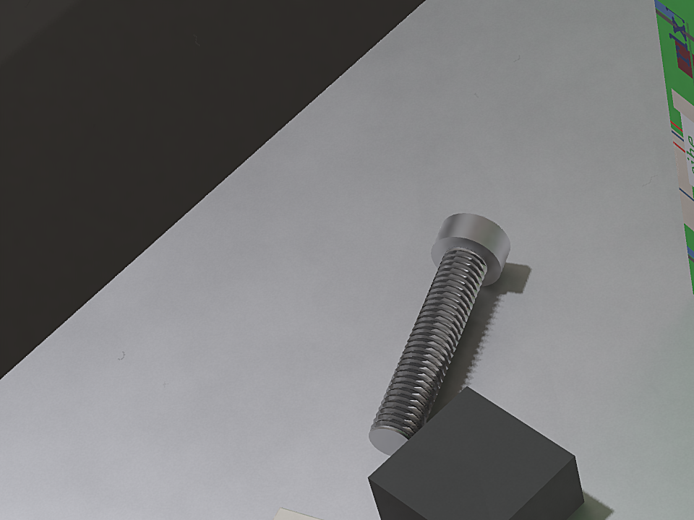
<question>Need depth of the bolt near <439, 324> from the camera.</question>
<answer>Roughly 75.2 cm</answer>
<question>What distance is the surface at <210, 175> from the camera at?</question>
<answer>Roughly 124.6 cm</answer>
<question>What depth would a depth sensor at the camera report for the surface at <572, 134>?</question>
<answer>Roughly 82.6 cm</answer>
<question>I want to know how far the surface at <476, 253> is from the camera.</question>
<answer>Roughly 77.2 cm</answer>
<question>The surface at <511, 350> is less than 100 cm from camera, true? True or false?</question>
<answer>True</answer>
